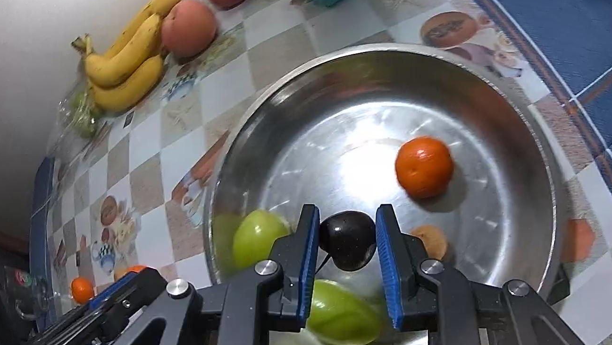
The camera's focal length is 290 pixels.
The green fruit located at (x=341, y=318) is fixed in place. Closer to the camera or farther from it: which way does the steel bowl located at (x=322, y=136) have to go to reach it?

closer

In the photo, is the tangerine located at (x=422, y=162) further right or further left than the steel bowl located at (x=322, y=136)?

right

For grasp planning: is the width of the tangerine located at (x=422, y=162) more than 5 centimetres? True or false?

False.

Relative to the green fruit located at (x=341, y=318), how far left/right, up/down and forward/back is the tangerine located at (x=422, y=162), using the camera's directions? (in cm)

right: 4.6, up: 8.5 and forward: 2.1

To head to the green fruit located at (x=341, y=318), should the steel bowl located at (x=322, y=136) move down or up in the image?

down

